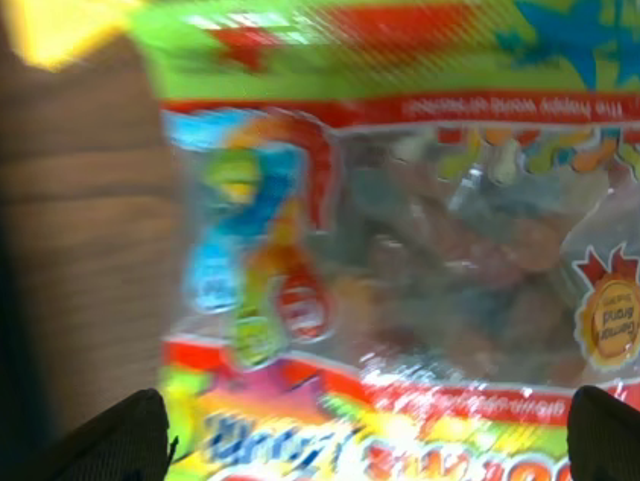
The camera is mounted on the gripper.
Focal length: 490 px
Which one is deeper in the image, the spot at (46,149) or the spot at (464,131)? The spot at (46,149)
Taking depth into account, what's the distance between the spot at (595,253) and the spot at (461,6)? About 2.7 in
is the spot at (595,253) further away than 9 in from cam No
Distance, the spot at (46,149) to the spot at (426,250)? About 5.1 in
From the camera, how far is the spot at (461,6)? About 4.7 in
